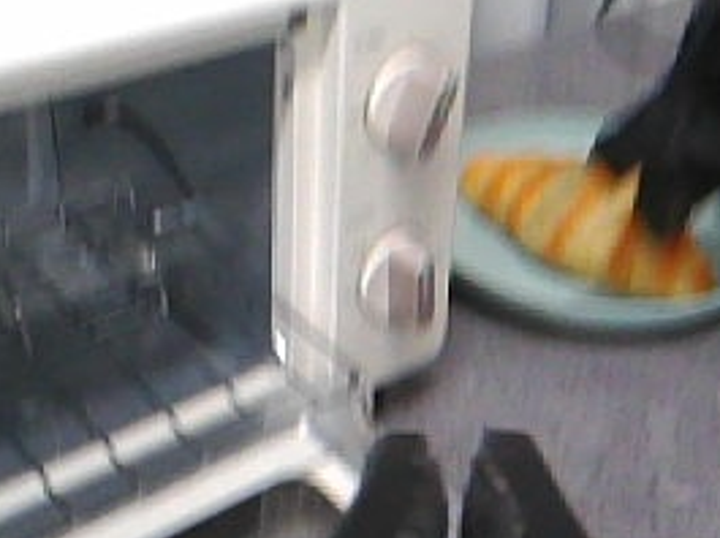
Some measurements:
<question>What distance is point (x=39, y=297) from the camera at? Tell me briefly.</question>
<answer>Approximately 22.4 inches.</answer>
<question>does point (x=628, y=270) sit further than 30 inches away from the lens</question>
<answer>Nope.</answer>
<question>How far away from the viewer does point (x=406, y=142) sit? Tell me briefly.</question>
<answer>Approximately 18.8 inches.</answer>
<question>Tell me the distance between point (x=710, y=229) and point (x=406, y=142). Answer in a sentence.</question>
<answer>They're about 10.5 inches apart.</answer>
<question>How much distance lies between point (x=628, y=270) and point (x=441, y=422), point to point? Tell me briefly.</question>
<answer>5.2 inches</answer>
<question>What's the camera depth reading for point (x=441, y=422)? Answer in a sentence.</question>
<answer>The camera is 22.4 inches from point (x=441, y=422).</answer>
<question>How much farther from the camera is point (x=561, y=476) than point (x=484, y=512)? Answer in a sentence.</question>
<answer>It's 17.6 inches farther away.</answer>
